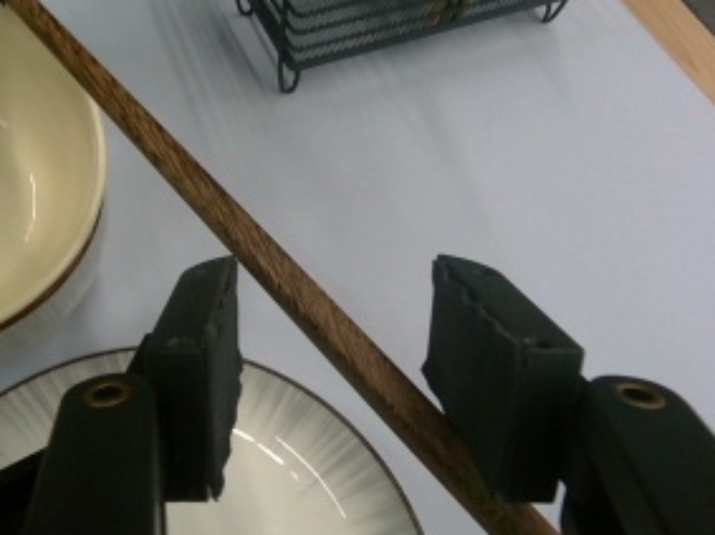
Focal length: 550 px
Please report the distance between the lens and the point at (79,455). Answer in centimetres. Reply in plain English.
Depth: 5.7 cm.
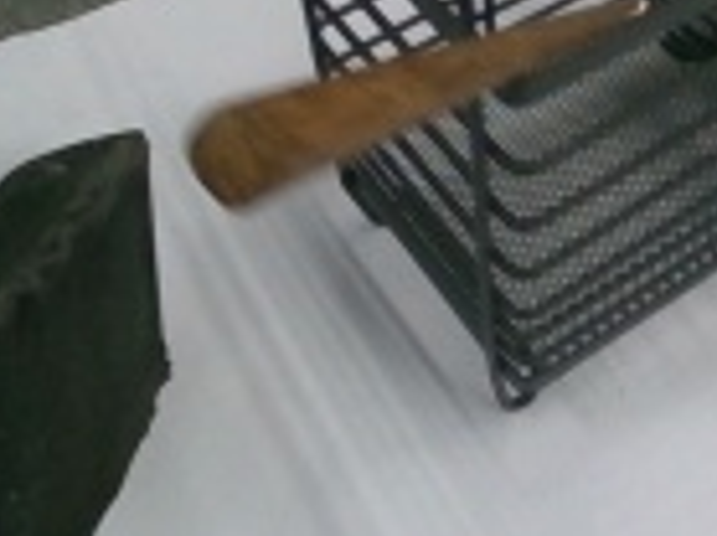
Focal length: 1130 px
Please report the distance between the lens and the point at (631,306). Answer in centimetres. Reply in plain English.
Depth: 26.1 cm.
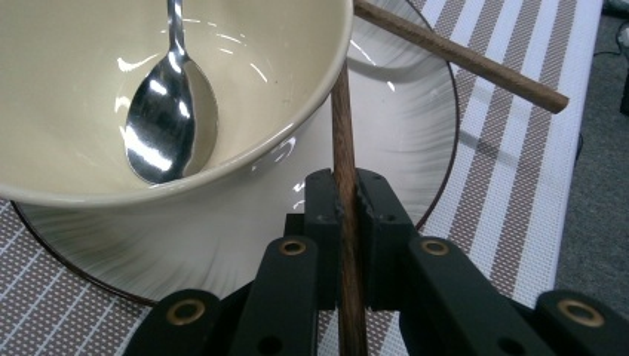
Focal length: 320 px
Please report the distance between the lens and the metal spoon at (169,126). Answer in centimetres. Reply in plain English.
Depth: 11.4 cm.
